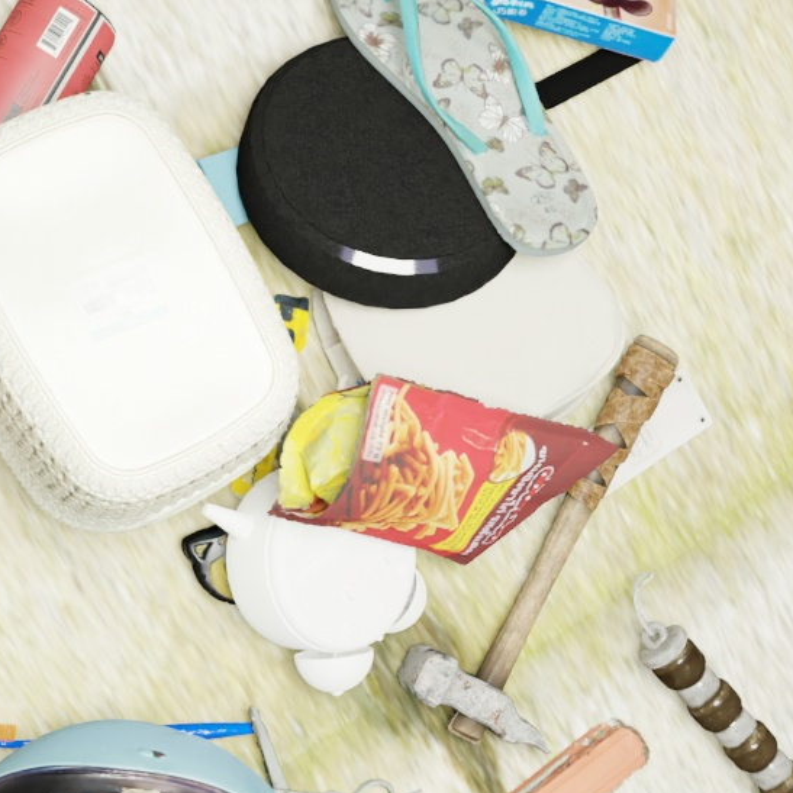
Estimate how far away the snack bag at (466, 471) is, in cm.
84.1
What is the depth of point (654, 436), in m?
0.995
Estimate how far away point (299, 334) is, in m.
0.911
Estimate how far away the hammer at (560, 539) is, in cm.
96.1
